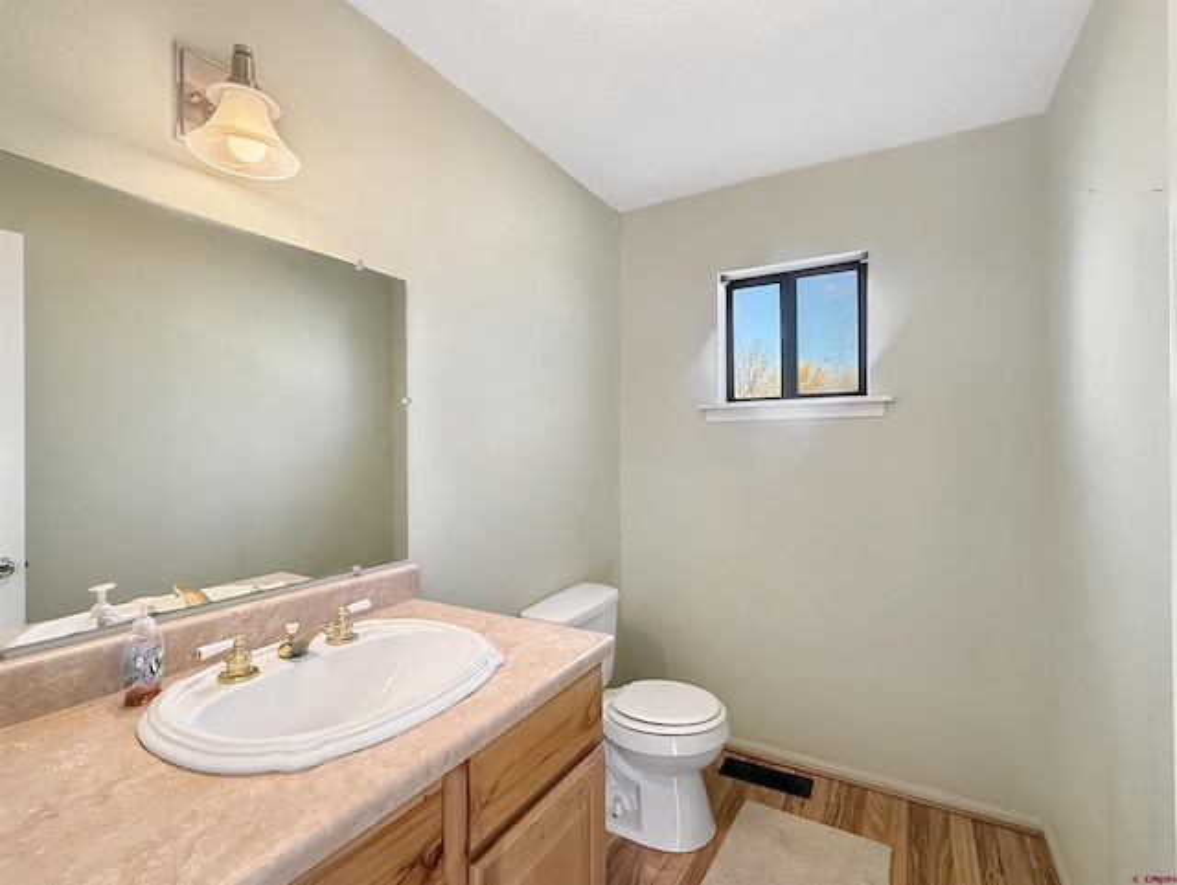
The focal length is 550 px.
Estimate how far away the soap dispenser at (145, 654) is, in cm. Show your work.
Opposite edges: (144, 602), (141, 704)
Actual size ~ 16.3 cm
Size in pixels = sqrt((144 - 141)**2 + (704 - 602)**2) = 102 px
Depth = focal length * actual size / size in pixels = 550 * 16.3 / 102 = 87.9 cm
